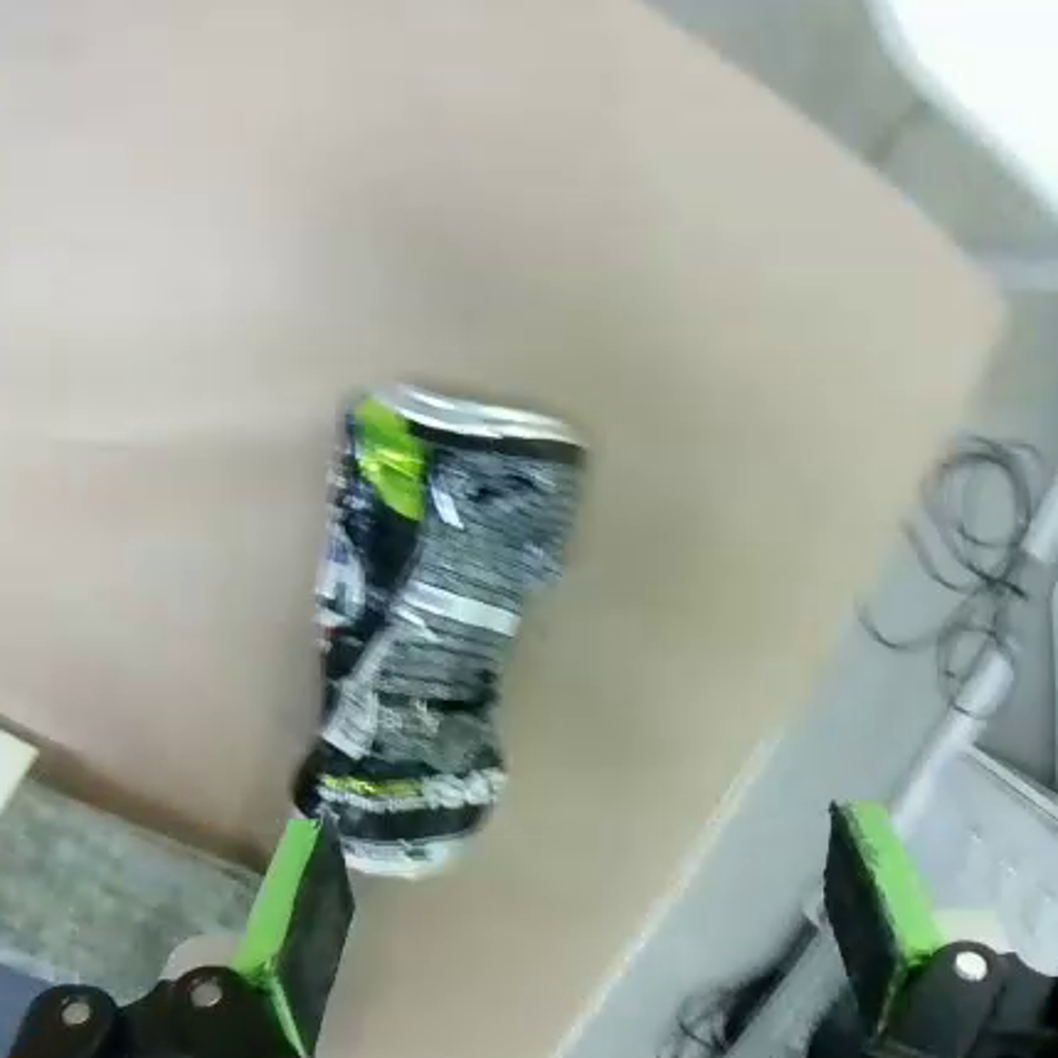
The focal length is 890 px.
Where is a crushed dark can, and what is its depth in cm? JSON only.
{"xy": [455, 494], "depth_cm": 21.9}
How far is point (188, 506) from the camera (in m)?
0.242
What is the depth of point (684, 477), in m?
0.272
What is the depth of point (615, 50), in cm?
22.9
